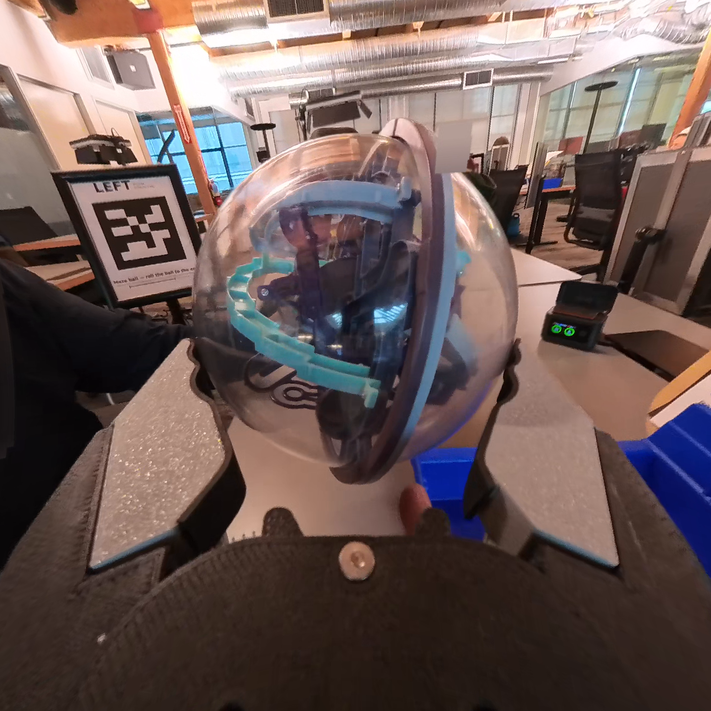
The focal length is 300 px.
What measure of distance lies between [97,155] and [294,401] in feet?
7.969

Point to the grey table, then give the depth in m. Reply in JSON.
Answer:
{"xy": [600, 369], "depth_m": 0.428}

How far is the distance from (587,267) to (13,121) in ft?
20.171

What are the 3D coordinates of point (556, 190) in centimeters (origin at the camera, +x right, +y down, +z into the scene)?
(250.4, -205.6, 371.8)

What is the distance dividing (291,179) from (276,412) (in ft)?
0.272

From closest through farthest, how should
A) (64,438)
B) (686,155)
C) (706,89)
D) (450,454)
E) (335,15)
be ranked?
(450,454) → (64,438) → (686,155) → (335,15) → (706,89)

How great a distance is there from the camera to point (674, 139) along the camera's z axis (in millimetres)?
3807

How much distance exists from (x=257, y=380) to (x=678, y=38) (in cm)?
830.3

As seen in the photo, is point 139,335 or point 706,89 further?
point 706,89

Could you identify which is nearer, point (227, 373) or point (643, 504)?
point (643, 504)

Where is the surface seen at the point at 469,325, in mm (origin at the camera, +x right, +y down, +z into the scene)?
(37, -10, 98)

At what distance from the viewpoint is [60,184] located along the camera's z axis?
655 mm

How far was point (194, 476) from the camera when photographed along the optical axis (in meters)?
0.067

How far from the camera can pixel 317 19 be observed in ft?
10.960

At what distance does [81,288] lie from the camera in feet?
4.830

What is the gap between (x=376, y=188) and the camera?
9.3 cm

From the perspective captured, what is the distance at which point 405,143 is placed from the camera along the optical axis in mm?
102

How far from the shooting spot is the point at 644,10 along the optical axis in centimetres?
441.1
